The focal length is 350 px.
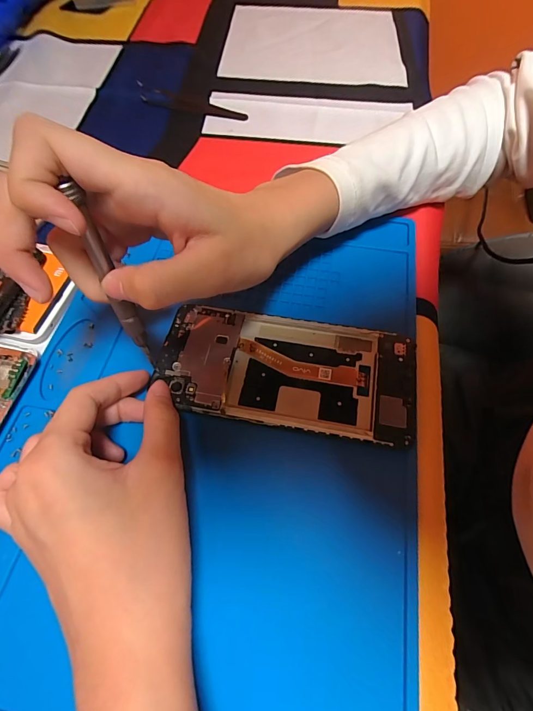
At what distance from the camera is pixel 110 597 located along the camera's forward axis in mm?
123

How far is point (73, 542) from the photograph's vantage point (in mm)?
129

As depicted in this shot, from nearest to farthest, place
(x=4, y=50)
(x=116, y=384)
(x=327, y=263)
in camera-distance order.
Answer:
(x=116, y=384) → (x=327, y=263) → (x=4, y=50)

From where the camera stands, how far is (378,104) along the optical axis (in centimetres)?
35.3

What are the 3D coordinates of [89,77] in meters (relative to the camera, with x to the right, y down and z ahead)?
(-0.199, -0.311, 0.396)

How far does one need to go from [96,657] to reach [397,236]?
287mm

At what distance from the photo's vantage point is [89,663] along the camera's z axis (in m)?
0.12

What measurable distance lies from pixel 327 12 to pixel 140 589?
63.1 centimetres

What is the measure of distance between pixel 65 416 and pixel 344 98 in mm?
391

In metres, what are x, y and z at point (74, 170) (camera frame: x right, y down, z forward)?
(-0.068, -0.065, 0.125)

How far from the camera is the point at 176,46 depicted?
41.9 centimetres

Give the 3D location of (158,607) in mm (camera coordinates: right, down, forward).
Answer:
(-38, 88, 124)

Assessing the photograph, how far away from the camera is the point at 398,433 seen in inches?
7.39

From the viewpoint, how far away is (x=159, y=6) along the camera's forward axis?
0.49m

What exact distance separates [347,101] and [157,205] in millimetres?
321

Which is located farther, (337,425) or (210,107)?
(210,107)

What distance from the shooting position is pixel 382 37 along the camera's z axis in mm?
424

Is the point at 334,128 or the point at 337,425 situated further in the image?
the point at 334,128

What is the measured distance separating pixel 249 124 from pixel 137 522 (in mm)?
358

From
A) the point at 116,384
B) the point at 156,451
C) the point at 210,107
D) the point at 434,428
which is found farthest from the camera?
the point at 210,107

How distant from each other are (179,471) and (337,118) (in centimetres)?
35.7

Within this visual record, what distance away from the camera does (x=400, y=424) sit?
189mm

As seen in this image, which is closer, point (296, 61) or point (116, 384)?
point (116, 384)
